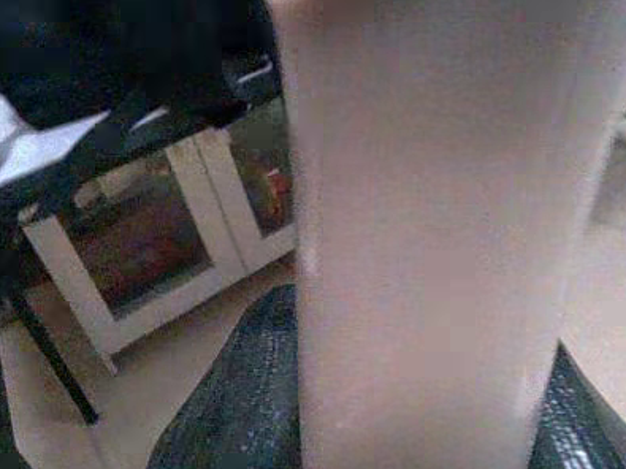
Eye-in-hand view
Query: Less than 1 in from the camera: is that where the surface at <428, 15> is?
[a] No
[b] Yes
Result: [a]
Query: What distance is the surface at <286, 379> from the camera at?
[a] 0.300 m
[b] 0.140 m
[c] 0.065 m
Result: [c]
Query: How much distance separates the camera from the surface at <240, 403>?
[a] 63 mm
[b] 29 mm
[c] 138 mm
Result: [a]
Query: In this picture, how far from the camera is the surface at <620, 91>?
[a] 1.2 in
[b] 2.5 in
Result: [b]
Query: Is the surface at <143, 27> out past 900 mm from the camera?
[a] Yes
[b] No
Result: [b]
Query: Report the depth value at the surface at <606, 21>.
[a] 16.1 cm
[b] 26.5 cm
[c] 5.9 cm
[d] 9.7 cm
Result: [c]
